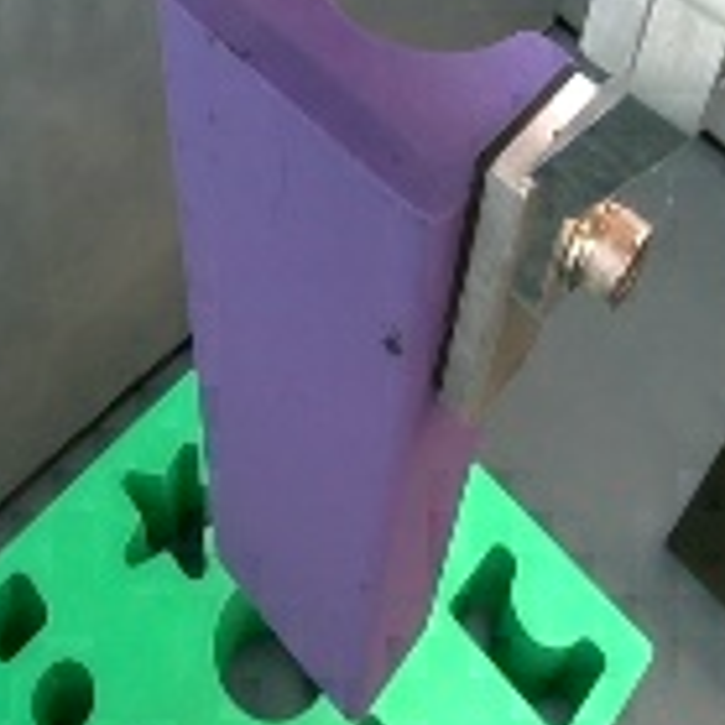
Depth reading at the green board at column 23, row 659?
About 335 millimeters.
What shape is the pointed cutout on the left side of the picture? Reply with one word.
Star
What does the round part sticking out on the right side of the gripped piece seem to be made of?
Shiny metal
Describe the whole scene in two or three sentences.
A tall purple piece with a curved notch in its top is held up close to the camera, with a metal part against its right side. Below it is a green board with cutouts of several shapes, including one with a curved notch. The surroundings are mostly grey surfaces.
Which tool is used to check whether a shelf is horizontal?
A spirit level
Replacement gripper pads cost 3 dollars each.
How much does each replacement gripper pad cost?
3 dollars
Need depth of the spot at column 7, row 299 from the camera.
About 398 millimeters.
